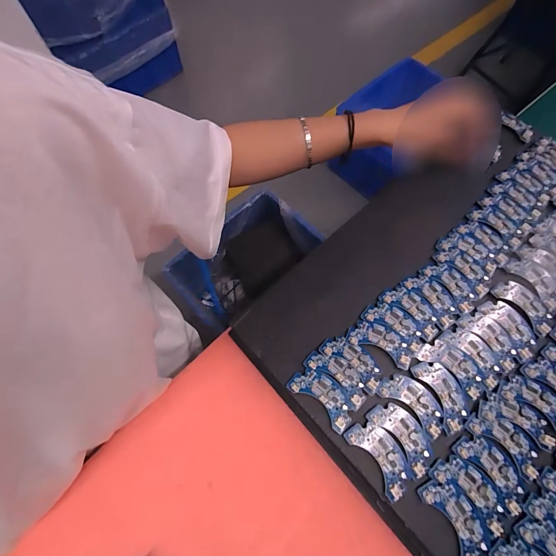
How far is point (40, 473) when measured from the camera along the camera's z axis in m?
0.237

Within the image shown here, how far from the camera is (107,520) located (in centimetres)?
32.6

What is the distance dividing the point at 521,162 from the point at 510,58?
4.815ft

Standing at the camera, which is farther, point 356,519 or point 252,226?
point 252,226

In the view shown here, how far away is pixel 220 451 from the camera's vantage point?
354 mm

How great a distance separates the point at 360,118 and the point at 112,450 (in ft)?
1.521

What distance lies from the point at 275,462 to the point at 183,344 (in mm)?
209

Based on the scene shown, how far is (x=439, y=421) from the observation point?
11.85 inches

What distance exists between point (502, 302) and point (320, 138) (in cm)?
26.9

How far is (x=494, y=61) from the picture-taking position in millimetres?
1488

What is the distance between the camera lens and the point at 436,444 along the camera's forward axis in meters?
0.296

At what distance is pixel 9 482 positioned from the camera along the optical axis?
21.9cm

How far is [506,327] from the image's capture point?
1.103ft

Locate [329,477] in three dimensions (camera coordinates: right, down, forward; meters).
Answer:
(0.054, 0.207, 0.341)

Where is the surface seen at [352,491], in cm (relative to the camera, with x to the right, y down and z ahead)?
(7.5, 21.6, 33.3)

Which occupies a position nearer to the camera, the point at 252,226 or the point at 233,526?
the point at 233,526

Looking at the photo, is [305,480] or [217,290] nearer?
[305,480]

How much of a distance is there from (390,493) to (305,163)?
354mm

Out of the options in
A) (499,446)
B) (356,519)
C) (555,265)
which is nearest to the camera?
(499,446)

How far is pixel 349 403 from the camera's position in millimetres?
308

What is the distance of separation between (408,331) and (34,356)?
31.0cm

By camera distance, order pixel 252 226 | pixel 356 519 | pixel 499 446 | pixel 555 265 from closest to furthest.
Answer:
pixel 499 446
pixel 356 519
pixel 555 265
pixel 252 226

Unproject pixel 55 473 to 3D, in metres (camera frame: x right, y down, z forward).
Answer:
(-0.168, 0.148, 0.248)
